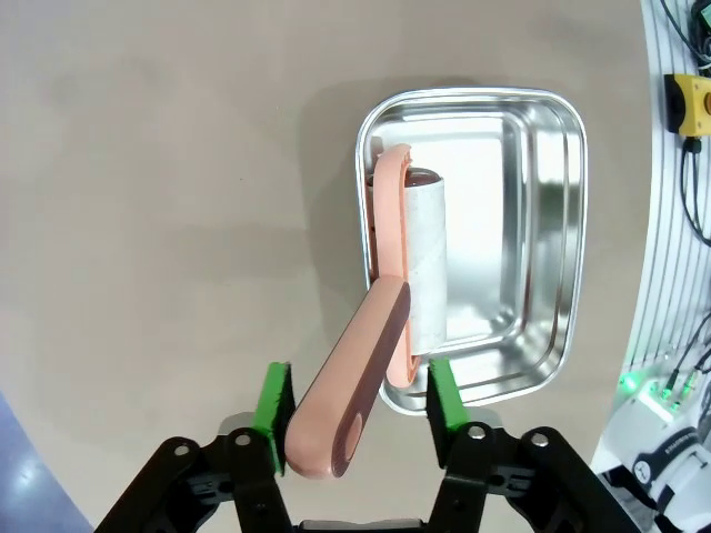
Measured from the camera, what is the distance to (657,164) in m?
0.406

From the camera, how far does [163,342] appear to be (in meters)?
0.262

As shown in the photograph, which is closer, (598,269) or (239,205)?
(239,205)

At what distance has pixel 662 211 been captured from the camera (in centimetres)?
42.9

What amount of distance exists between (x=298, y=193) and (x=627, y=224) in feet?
0.827

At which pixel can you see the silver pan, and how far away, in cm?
(553, 221), 22.7 cm

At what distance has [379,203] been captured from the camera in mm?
184

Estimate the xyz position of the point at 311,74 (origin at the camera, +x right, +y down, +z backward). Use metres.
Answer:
(-0.024, -0.114, -0.213)

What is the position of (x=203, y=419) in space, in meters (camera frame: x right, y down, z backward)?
(-0.118, 0.115, -0.288)

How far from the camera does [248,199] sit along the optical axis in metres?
0.234

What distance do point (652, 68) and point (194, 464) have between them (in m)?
0.586

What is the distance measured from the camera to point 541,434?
98 millimetres

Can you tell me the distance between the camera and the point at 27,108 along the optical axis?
0.191m

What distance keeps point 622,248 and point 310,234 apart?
0.245 m

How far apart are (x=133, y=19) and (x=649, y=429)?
758mm

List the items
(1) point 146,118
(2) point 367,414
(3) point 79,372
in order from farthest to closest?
1. (3) point 79,372
2. (1) point 146,118
3. (2) point 367,414

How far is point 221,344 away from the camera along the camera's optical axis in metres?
0.266

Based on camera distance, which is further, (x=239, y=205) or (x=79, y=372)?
(x=79, y=372)
